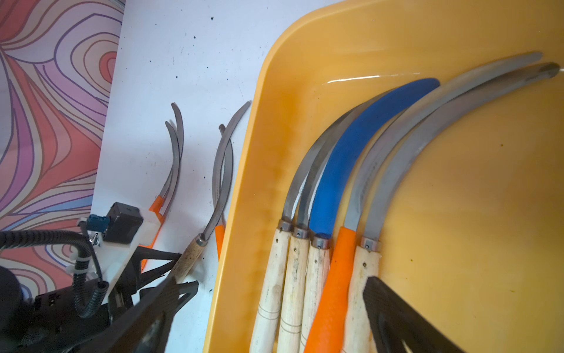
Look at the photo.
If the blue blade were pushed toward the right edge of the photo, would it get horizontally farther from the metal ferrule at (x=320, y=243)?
yes
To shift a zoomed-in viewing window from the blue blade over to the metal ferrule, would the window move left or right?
left
